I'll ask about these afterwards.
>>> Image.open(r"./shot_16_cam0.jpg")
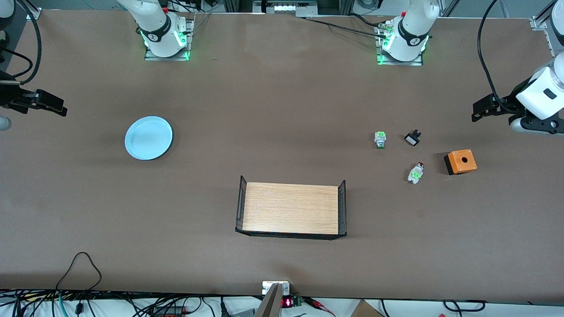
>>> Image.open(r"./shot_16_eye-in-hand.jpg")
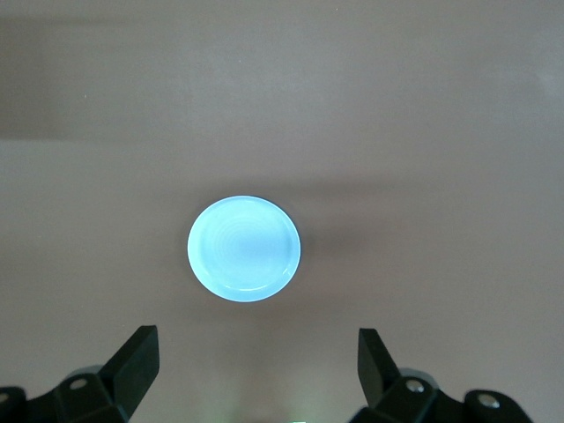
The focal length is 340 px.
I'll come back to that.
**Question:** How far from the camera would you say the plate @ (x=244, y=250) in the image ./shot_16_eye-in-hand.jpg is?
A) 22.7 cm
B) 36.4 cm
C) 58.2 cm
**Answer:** C)

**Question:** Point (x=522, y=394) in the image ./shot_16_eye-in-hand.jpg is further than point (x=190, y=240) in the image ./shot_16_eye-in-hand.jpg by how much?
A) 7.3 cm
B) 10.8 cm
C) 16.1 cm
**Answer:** B)

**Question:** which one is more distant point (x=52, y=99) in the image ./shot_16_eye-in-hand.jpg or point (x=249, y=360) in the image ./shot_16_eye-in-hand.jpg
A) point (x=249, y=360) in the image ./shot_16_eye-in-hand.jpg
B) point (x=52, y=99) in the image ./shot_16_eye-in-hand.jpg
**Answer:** A)

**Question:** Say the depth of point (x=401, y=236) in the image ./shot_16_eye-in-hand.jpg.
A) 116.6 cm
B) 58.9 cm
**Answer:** B)

